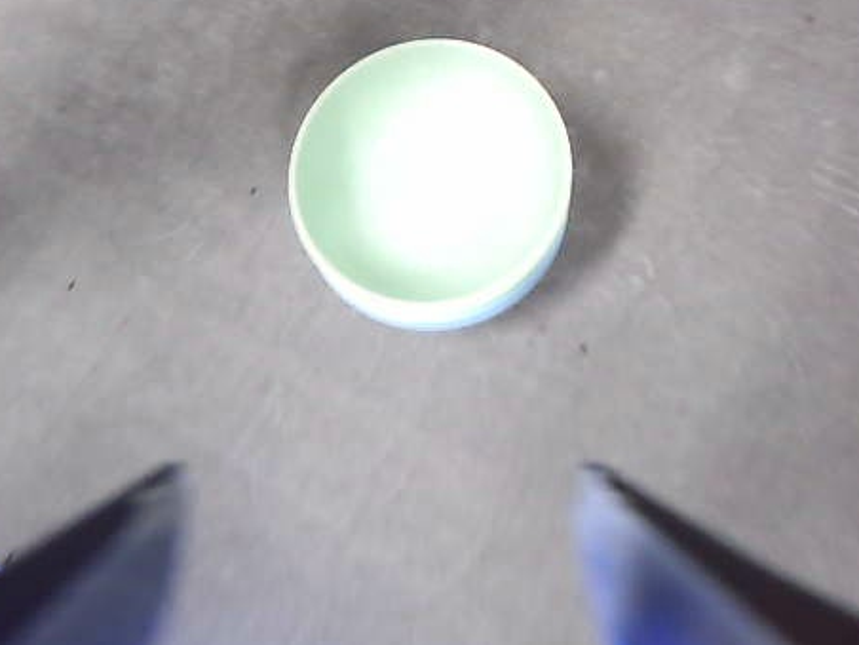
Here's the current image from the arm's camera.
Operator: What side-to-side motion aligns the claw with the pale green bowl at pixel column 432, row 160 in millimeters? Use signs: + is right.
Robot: 27
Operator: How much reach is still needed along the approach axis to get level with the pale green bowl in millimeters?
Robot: 367
